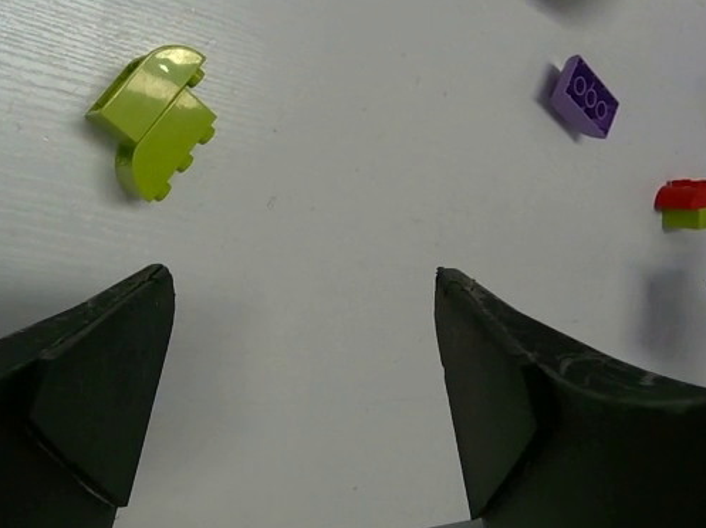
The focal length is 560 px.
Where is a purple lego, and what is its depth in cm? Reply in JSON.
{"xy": [583, 101], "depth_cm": 39.8}
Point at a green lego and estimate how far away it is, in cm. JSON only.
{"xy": [151, 111], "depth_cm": 22.6}
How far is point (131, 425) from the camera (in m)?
0.119
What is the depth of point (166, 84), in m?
0.229
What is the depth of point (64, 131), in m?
0.238
